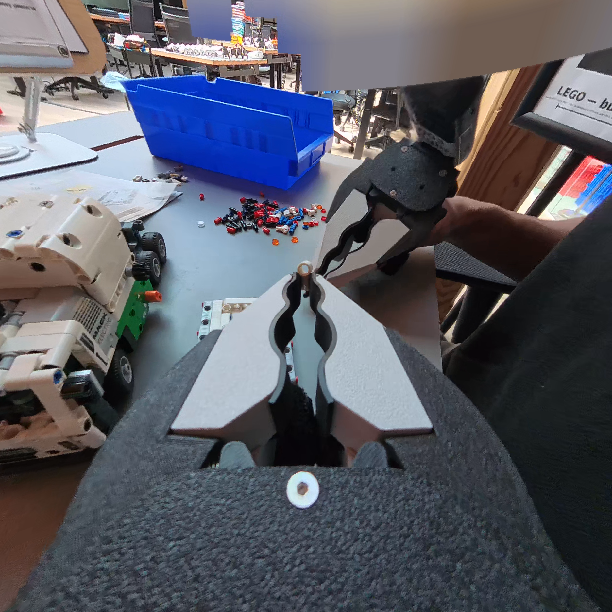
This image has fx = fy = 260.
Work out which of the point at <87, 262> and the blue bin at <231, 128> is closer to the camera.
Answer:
The point at <87, 262>.
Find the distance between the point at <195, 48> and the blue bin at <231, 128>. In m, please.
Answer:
~3.452 m.
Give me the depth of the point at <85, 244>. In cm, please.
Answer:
~14.1 cm.
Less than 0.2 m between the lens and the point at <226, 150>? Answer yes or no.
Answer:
No.
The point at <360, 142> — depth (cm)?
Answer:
~261.7 cm.
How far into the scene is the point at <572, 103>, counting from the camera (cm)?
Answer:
~43.1 cm.
